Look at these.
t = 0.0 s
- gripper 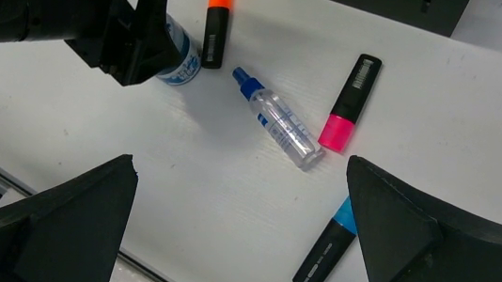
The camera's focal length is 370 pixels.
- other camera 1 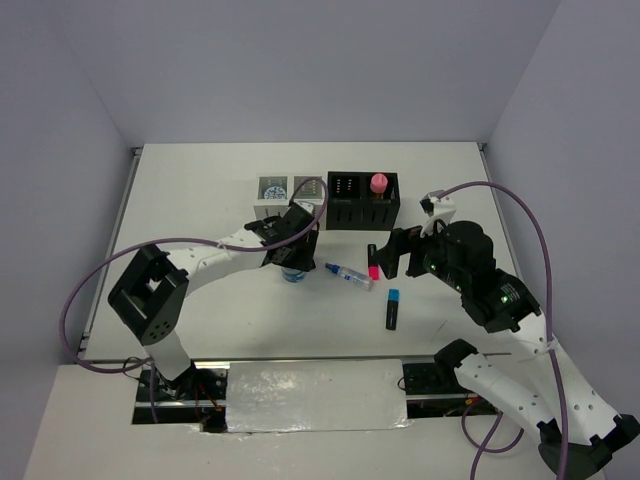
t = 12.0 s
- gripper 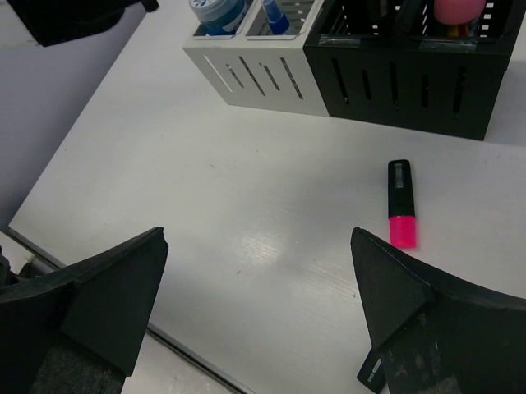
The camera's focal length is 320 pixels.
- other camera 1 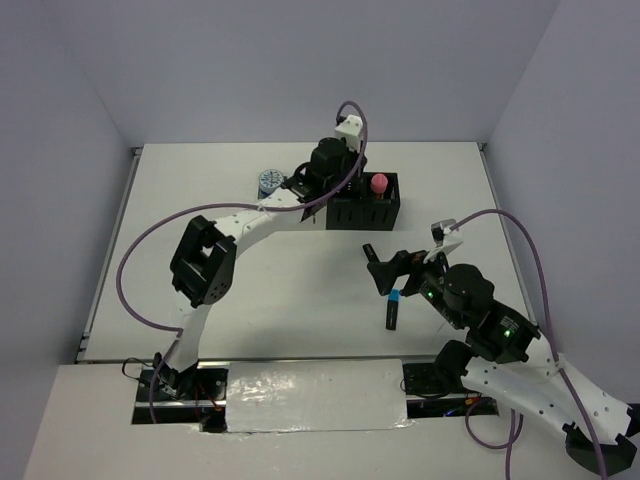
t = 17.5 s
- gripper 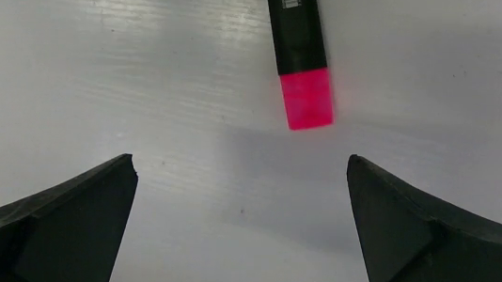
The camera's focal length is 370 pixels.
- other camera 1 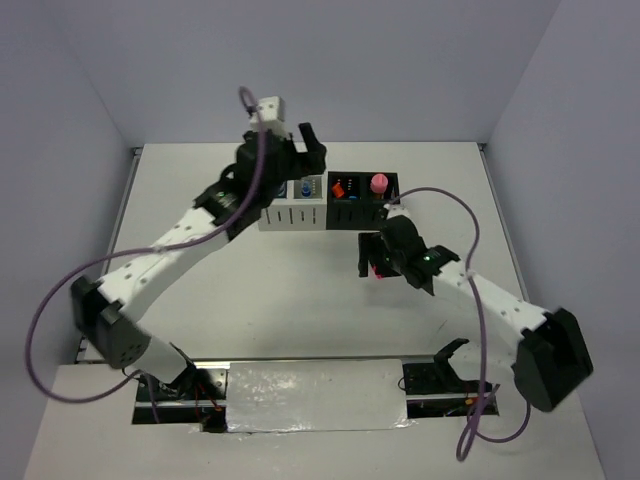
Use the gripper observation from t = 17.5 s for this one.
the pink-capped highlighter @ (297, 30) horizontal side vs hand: Right
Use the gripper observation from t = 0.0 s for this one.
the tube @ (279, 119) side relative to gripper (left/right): Right
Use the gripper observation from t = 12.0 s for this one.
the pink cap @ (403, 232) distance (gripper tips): 23.8 cm
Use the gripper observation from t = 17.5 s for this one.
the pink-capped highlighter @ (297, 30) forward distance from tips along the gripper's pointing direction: 8.0 cm
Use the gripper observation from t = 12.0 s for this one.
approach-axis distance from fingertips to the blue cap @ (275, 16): 32.0 cm
